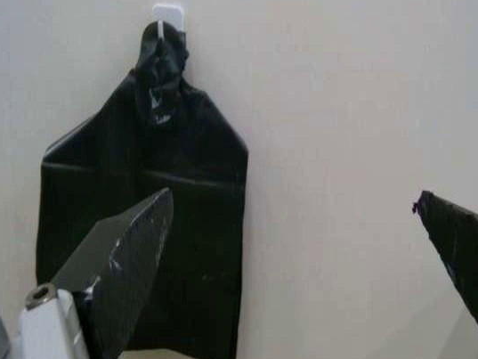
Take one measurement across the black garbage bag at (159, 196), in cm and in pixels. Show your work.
Real size ≈ 29.8 cm
Edges: (41, 189), (244, 201)
Size in the image = √((244 - 41)² + (201 - 189)²) = 203 px
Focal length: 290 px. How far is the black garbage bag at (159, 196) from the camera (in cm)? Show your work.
Depth = focal length × real size / size in the image = 290 × 29.8 / 203 = 42.6 cm
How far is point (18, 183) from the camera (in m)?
0.494
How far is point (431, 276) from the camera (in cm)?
53.3
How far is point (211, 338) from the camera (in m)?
0.486
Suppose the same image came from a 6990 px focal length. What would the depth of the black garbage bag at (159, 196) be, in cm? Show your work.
Depth = focal length × real size / size in the image = 6990 × 29.8 / 203 = 1026.1 cm
